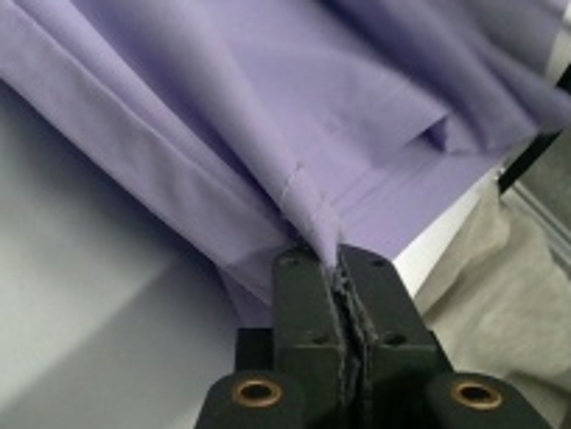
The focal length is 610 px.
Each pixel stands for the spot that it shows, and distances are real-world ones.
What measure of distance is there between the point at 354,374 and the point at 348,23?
164 millimetres

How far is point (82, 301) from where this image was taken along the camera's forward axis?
13.0 centimetres

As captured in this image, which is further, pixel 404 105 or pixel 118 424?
pixel 404 105

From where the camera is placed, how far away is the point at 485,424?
0.064 m

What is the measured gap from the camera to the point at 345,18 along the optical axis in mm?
220

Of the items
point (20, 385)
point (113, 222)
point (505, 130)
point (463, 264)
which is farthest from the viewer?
point (463, 264)

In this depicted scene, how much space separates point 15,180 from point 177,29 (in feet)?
0.165

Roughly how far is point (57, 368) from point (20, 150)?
0.176 ft

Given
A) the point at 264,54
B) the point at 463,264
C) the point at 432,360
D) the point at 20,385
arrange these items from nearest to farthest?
the point at 432,360 → the point at 20,385 → the point at 264,54 → the point at 463,264

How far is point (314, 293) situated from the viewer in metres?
0.093

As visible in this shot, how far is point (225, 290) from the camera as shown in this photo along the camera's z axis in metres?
0.143

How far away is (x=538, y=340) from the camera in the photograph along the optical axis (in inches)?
11.31

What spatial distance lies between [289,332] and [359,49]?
0.153 meters

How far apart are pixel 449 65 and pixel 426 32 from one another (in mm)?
14

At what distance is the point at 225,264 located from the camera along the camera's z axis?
0.126 meters

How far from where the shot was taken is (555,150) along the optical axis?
5.149ft

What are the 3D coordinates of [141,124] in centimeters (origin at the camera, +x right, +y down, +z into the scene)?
(-2.8, -1.7, 12.0)

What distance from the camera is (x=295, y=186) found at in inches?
4.70

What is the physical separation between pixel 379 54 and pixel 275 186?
0.113m

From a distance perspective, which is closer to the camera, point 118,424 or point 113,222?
point 118,424

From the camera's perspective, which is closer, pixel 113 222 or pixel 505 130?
pixel 113 222

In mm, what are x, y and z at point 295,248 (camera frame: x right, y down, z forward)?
(2, 7, 121)

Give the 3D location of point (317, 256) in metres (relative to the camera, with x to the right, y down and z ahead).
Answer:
(0.006, 0.008, 0.115)
